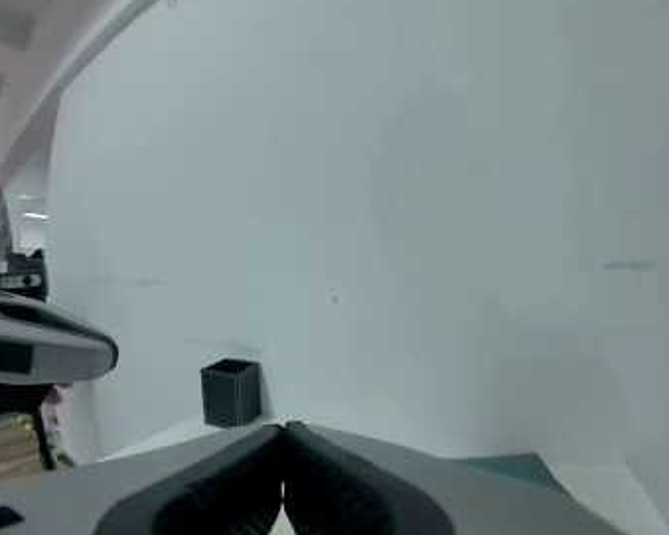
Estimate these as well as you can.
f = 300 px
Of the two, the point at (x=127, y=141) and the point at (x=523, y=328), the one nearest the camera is the point at (x=523, y=328).
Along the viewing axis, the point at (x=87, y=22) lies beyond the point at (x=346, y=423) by 42.0 cm.
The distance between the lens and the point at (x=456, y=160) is 48.9 cm.
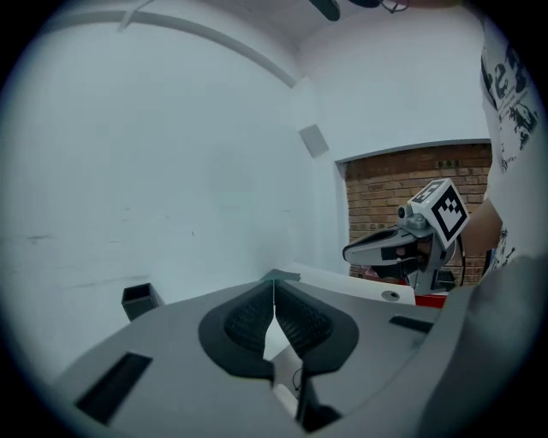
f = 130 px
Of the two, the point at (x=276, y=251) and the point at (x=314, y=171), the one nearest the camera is the point at (x=276, y=251).
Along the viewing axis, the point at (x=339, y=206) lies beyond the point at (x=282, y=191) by 20.8 cm.
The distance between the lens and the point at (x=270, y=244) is 66.5 cm.
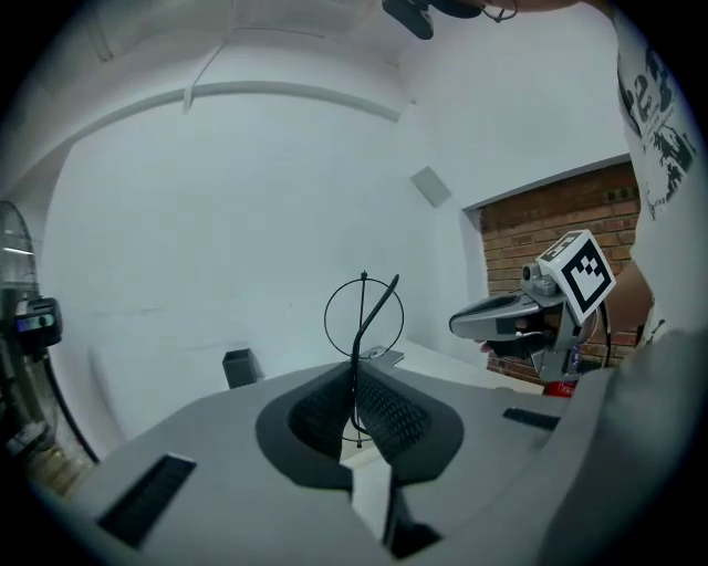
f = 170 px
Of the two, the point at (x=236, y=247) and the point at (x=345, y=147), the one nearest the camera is the point at (x=236, y=247).
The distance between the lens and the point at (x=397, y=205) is 85.4 cm.
